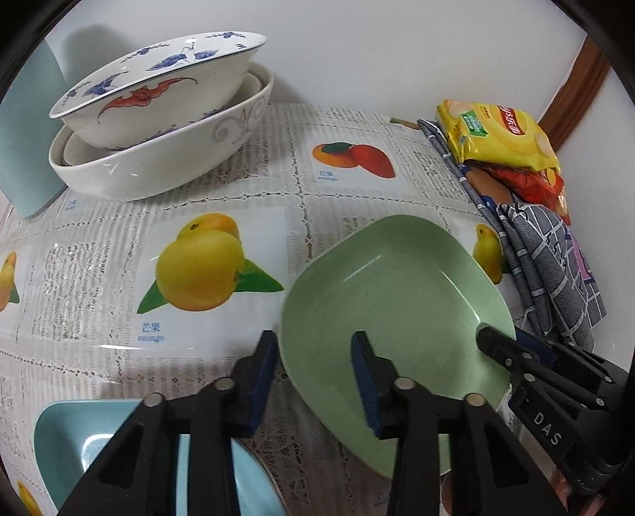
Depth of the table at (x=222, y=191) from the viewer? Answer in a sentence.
Along the camera's viewing axis, the table at (x=222, y=191) is 0.163 meters out.
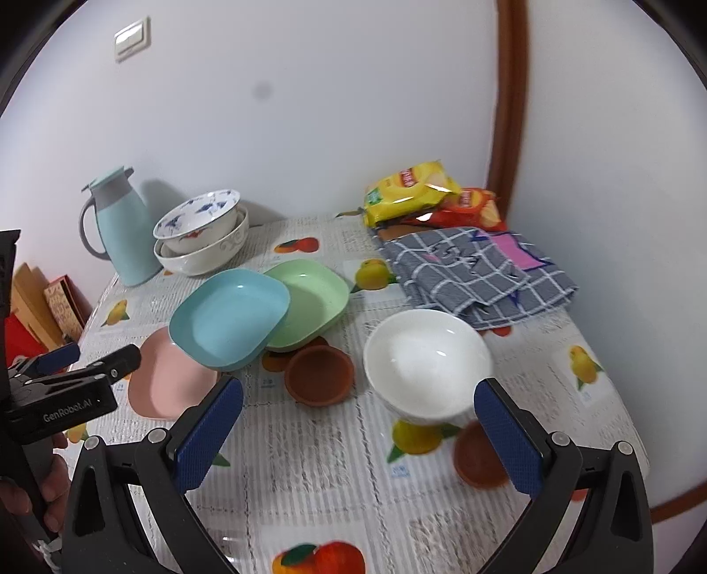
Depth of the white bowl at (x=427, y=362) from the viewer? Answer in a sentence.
Along the camera's viewing axis, the white bowl at (x=427, y=362) is 0.295 meters out.
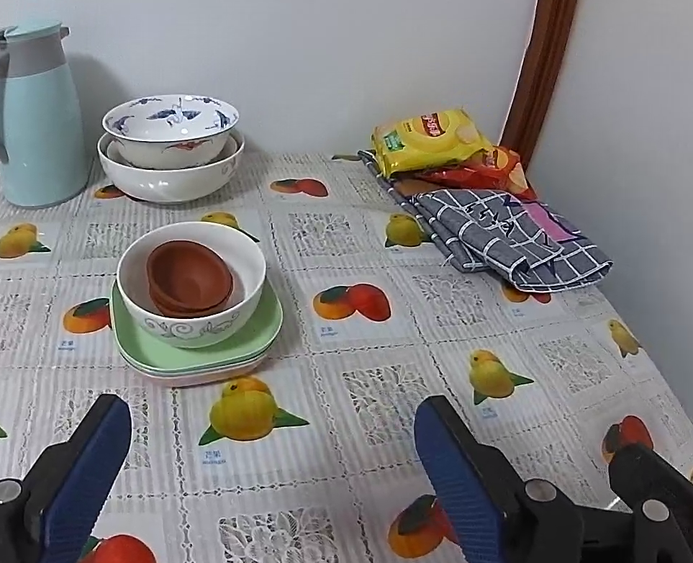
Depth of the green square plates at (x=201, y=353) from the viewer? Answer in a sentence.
Along the camera's viewing axis, the green square plates at (x=201, y=353) is 0.342 meters out.
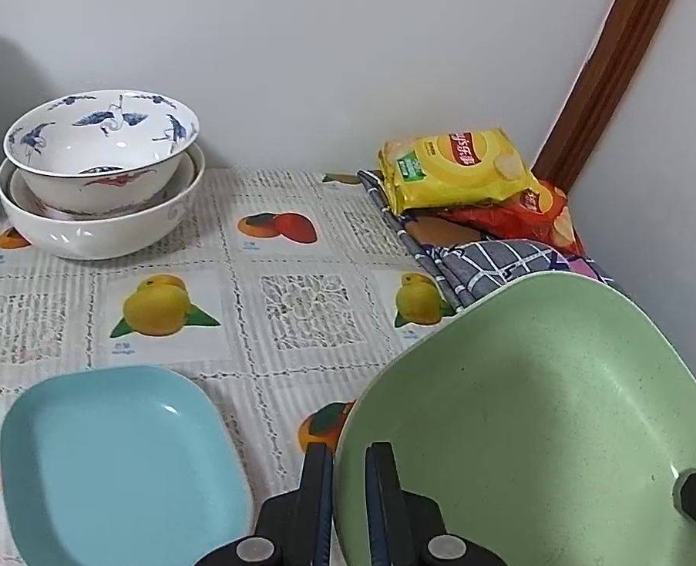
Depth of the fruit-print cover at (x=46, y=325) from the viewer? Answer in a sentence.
Along the camera's viewing axis, the fruit-print cover at (x=46, y=325) is 0.312 meters out.
